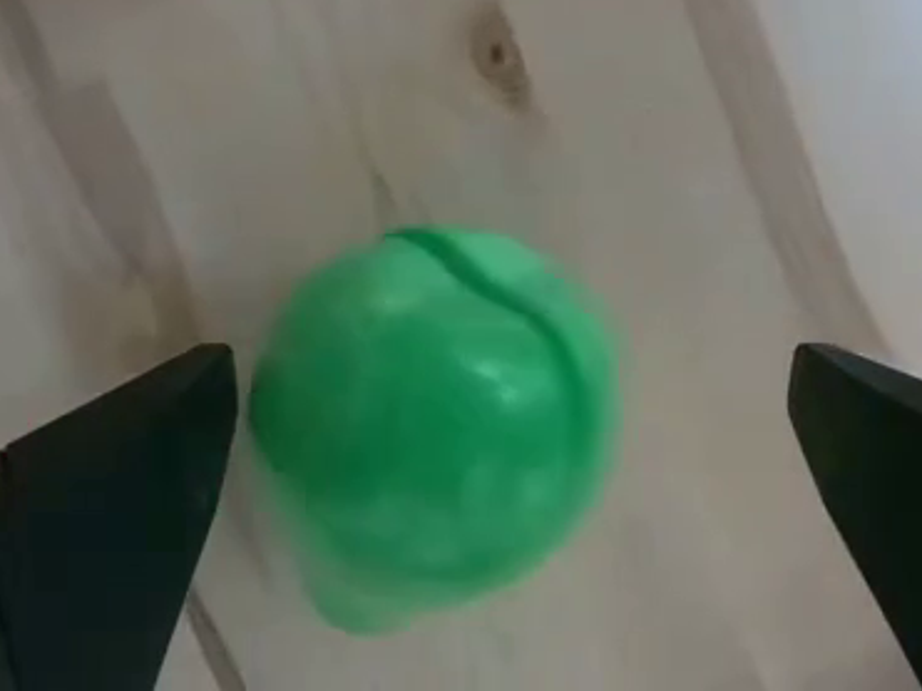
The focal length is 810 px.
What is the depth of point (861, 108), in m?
0.150
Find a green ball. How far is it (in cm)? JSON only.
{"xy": [433, 408], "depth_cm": 9.9}
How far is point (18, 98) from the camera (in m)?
0.127
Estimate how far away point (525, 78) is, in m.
0.140
